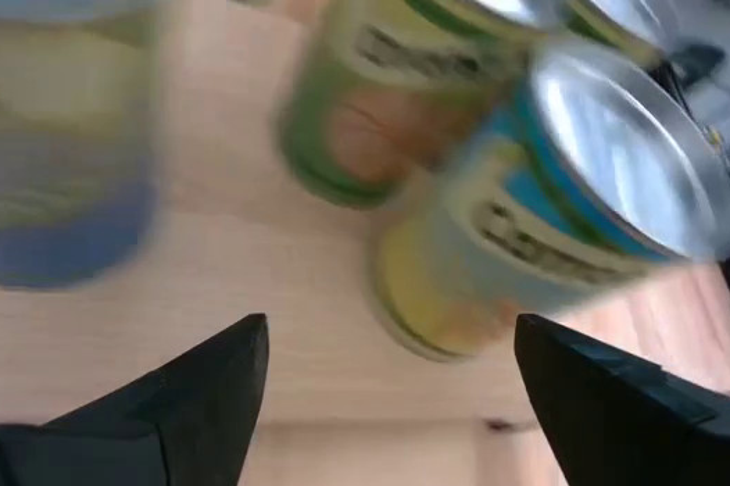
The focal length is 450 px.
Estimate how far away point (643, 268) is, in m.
0.113
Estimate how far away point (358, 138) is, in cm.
17.0
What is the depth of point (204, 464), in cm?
7.1
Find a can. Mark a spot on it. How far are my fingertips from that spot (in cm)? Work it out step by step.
Where the fingertips would meet: at (399, 329), depth ~ 10.9 cm
Can: at (583, 199), depth ~ 10.3 cm
Forward = object depth - fingertip depth = 10.3 - 10.9 = -0.6 cm
Right of the fingertips ~ 4.2 cm
Down from the fingertips ~ -3.1 cm
Total distance = sqrt(forward**2 + right**2 + down**2) = sqrt((-0.6)**2 + 4.2**2 + (-3.1)**2) = 5.3 cm
